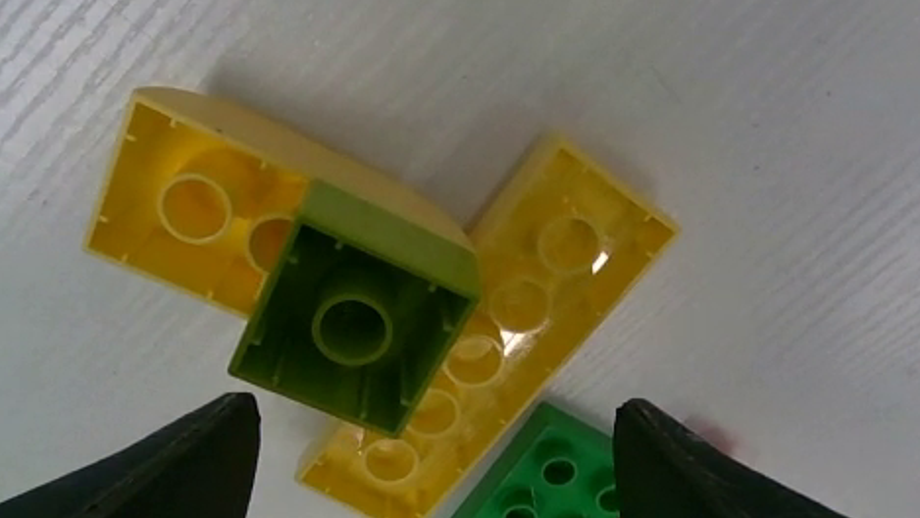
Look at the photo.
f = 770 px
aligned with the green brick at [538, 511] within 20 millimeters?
No.
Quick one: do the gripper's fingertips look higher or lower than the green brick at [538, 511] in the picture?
Higher.
